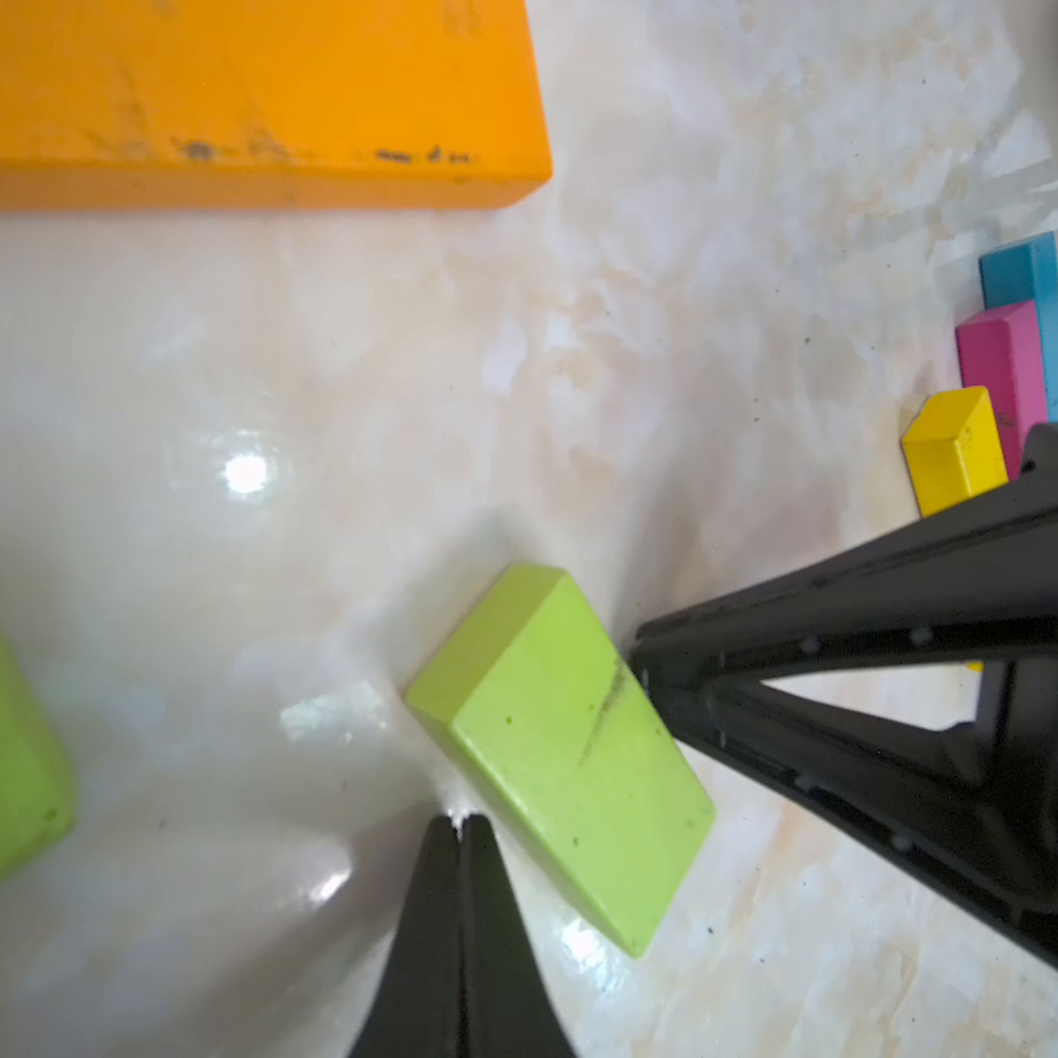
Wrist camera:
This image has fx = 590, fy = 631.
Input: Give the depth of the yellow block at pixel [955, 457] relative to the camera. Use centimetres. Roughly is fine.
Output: 18 cm.
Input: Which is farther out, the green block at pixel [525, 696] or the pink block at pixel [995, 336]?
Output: The pink block.
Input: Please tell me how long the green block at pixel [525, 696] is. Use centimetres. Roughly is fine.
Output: 6 cm.
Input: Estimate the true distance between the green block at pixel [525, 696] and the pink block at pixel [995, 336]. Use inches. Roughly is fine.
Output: 9 in.
